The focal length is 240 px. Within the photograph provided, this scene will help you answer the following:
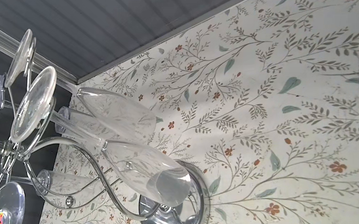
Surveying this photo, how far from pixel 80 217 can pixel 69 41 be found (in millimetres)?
532

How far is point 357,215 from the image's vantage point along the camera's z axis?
34.7 cm

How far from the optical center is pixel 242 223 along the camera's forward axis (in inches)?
15.75

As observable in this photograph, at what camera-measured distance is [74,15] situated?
660 millimetres

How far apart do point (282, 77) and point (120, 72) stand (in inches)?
17.90

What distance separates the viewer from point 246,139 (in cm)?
45.4

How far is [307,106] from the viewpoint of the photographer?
428 mm

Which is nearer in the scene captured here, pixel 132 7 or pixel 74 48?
pixel 132 7

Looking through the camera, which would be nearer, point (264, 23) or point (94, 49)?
point (264, 23)

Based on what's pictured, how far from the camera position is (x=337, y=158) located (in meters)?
0.381

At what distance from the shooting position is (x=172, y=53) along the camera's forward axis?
0.647 meters

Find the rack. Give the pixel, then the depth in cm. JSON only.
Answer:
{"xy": [172, 223], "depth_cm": 43.8}

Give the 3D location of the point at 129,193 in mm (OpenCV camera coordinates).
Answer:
(-116, 177, 540)

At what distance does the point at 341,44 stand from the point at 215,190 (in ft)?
0.879

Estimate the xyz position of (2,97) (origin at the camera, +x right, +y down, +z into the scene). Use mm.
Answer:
(-234, -22, 274)

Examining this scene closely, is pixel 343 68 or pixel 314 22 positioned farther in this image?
pixel 314 22

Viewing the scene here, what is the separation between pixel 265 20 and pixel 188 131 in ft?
0.770

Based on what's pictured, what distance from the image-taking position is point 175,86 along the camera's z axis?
59.5cm
